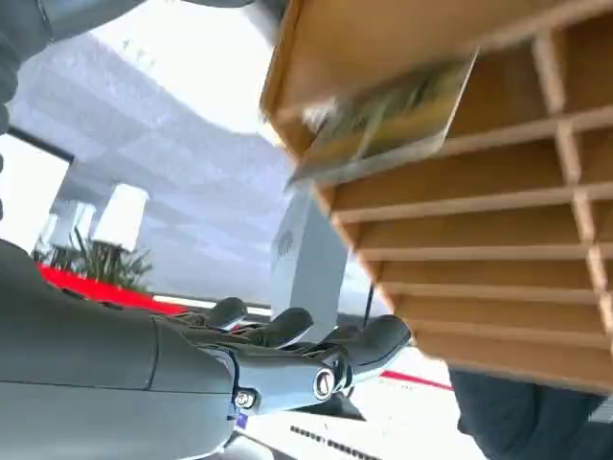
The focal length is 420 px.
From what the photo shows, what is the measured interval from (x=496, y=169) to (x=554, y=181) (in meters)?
0.020

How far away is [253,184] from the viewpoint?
237.4 cm

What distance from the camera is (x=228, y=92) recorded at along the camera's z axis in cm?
22.3

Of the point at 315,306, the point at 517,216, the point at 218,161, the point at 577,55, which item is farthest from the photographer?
the point at 218,161

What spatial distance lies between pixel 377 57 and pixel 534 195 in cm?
6.9

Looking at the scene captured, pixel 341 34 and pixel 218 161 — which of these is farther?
pixel 218 161

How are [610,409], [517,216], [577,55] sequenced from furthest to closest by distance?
[610,409] → [517,216] → [577,55]

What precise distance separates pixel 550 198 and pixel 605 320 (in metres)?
0.067

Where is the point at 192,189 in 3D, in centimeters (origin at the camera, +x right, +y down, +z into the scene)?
(-73.8, -26.4, 264.4)

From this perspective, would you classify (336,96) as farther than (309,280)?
No

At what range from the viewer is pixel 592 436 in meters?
0.679

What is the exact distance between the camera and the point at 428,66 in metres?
0.126

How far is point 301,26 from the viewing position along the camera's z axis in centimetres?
18.3

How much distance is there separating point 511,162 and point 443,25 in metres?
0.054

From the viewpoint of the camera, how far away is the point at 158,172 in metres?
2.504

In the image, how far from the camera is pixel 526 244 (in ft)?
0.518

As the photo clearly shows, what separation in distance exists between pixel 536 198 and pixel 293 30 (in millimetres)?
122

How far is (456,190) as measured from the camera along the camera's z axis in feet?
0.522

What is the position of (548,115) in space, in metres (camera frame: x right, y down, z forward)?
(0.068, -0.032, 0.121)

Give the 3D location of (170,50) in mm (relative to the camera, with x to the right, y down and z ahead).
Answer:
(-67, -89, 201)

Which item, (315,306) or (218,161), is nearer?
(315,306)

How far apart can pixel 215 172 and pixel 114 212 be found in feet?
3.395

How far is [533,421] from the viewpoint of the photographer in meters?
0.687
